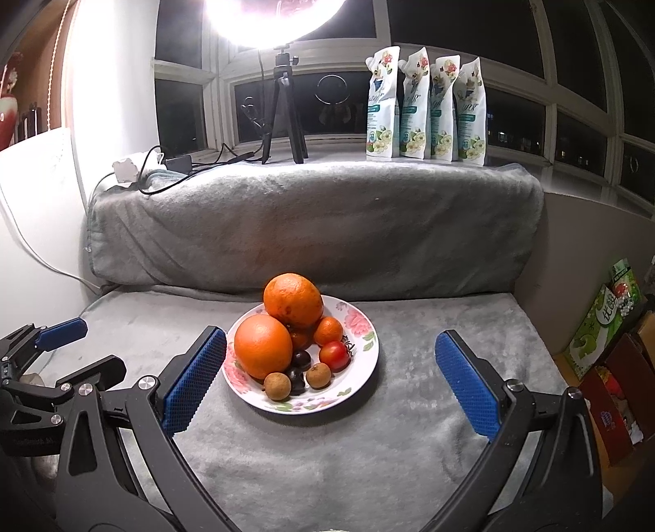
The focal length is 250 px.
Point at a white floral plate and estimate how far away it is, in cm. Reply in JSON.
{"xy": [362, 344], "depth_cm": 27.3}
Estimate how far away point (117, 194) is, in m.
0.35
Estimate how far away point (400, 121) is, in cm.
42.7
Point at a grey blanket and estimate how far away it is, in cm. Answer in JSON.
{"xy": [371, 231], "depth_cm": 31.8}
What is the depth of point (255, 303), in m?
0.38
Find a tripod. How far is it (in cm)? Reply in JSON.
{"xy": [283, 73], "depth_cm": 33.3}
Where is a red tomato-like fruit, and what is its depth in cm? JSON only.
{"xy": [333, 355], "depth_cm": 25.5}
